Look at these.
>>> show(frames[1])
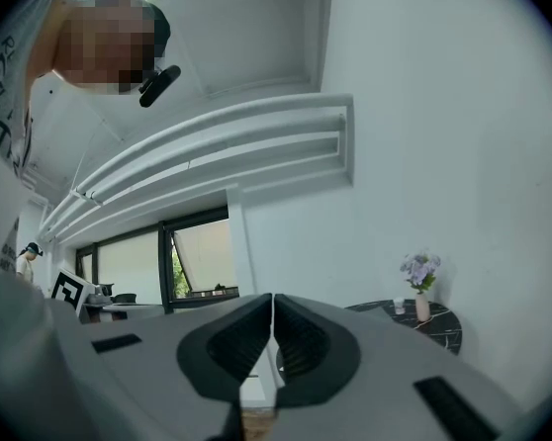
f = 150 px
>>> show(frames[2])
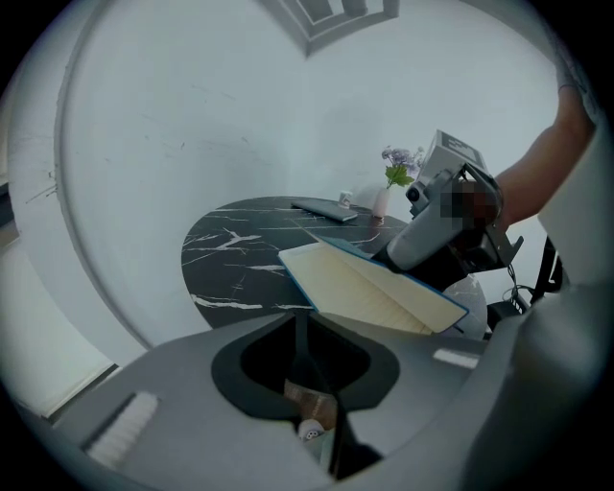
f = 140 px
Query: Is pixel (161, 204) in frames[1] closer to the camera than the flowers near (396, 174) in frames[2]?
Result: nope
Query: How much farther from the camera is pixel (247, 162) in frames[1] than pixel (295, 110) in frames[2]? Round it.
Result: 60cm
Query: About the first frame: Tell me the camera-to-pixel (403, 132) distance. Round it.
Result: 52cm
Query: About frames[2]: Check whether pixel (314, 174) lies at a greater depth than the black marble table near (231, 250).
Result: yep
